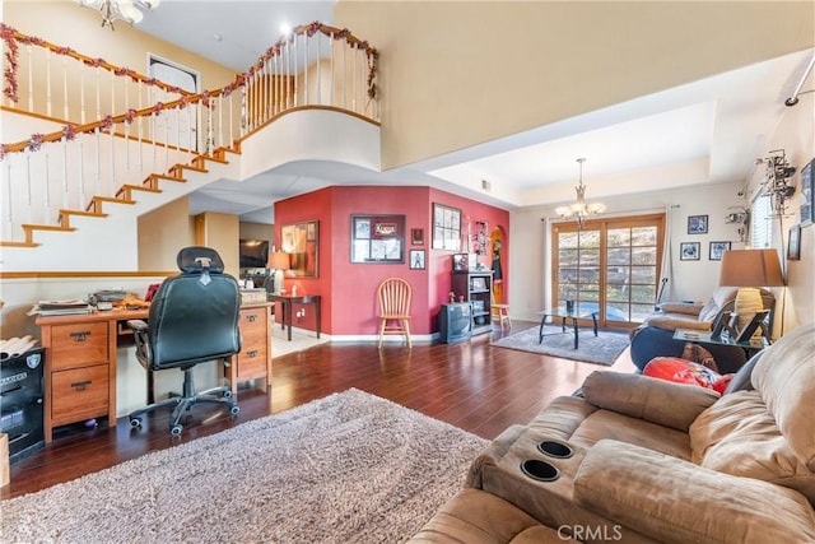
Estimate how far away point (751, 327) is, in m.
2.34
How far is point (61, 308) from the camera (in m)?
2.26
